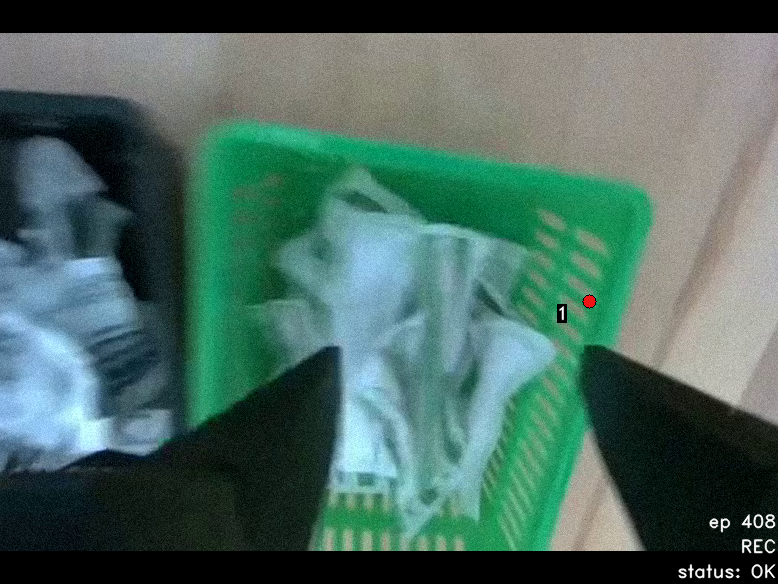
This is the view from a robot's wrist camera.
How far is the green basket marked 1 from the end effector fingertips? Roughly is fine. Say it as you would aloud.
five centimetres

